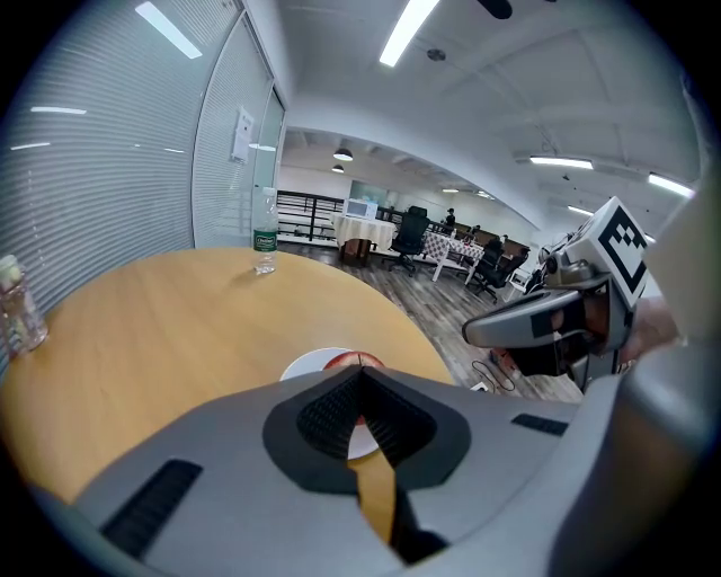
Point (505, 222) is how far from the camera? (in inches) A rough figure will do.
Approx. 162 in.
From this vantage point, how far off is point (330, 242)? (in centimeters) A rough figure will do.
Approx. 323 cm.
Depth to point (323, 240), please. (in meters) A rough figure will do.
Approx. 3.27 m.
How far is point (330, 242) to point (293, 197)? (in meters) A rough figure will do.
Approx. 1.13 m.
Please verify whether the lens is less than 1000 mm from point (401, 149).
No.
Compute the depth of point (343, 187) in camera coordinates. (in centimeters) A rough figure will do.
Approx. 422 cm.
